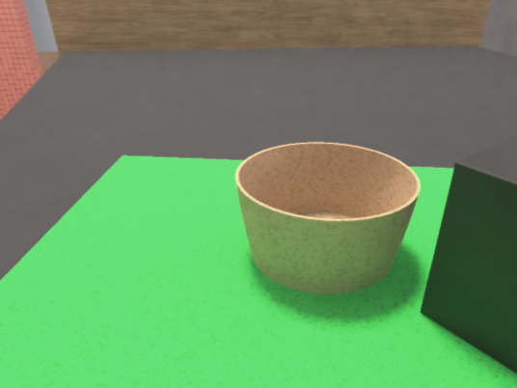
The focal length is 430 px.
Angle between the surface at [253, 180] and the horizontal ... 83°
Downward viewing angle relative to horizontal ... 27°
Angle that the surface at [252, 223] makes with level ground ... 82°
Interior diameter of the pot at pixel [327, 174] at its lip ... 10.8 cm
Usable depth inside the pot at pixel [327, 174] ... 5.3 cm
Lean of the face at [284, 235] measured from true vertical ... 7°
